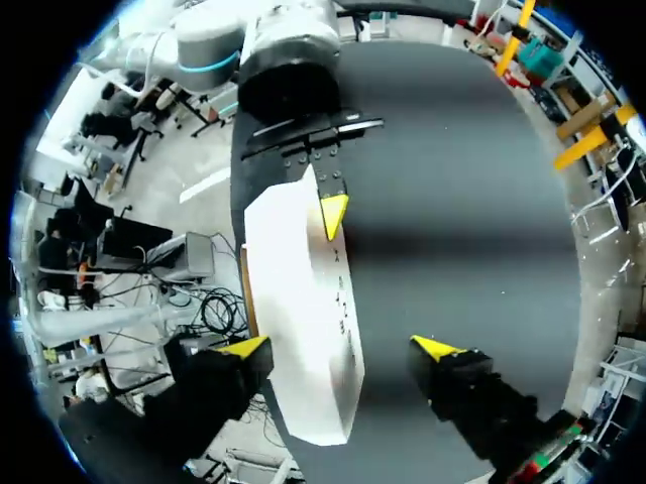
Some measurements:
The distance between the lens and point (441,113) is 30 centimetres.
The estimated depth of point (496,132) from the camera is 28 centimetres.
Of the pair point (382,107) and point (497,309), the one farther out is point (382,107).
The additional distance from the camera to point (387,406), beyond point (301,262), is 15 centimetres.
